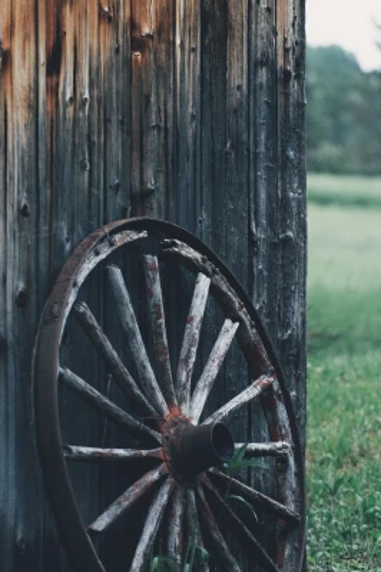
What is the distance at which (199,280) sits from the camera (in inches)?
222

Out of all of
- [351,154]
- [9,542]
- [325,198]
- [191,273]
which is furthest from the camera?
[351,154]

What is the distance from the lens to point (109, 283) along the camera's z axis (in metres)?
5.31

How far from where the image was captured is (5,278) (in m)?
4.89

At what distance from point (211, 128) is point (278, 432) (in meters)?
1.41

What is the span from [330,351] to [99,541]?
28.6 feet

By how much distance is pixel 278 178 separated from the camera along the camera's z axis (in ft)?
20.6

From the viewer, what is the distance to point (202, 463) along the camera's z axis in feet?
17.0

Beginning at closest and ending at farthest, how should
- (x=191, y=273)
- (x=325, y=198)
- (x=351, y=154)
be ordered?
(x=191, y=273) → (x=325, y=198) → (x=351, y=154)

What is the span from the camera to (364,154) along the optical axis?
227ft

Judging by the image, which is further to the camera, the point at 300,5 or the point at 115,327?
the point at 300,5

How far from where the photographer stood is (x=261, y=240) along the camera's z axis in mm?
6210

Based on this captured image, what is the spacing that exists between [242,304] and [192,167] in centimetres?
66

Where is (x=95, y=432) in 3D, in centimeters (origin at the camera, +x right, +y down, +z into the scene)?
(-38, 59, 535)

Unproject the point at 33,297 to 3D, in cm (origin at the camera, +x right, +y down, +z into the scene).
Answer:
(-59, 4, 500)

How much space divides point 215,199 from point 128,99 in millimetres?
729

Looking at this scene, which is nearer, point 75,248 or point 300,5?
point 75,248

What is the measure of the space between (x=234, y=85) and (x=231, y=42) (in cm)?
20

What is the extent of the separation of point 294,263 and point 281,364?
50cm

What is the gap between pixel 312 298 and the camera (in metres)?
16.5

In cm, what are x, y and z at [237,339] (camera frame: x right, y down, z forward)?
(21, 24, 602)

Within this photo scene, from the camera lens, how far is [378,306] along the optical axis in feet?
52.2
